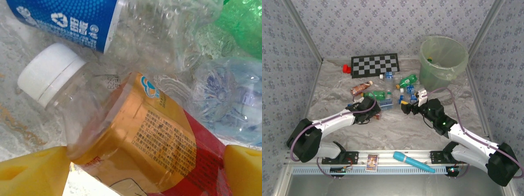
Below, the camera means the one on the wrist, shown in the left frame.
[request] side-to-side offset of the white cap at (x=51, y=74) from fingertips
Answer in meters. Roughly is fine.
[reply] 0.04 m left
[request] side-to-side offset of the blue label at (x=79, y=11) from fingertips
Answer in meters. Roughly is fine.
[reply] 0.03 m left
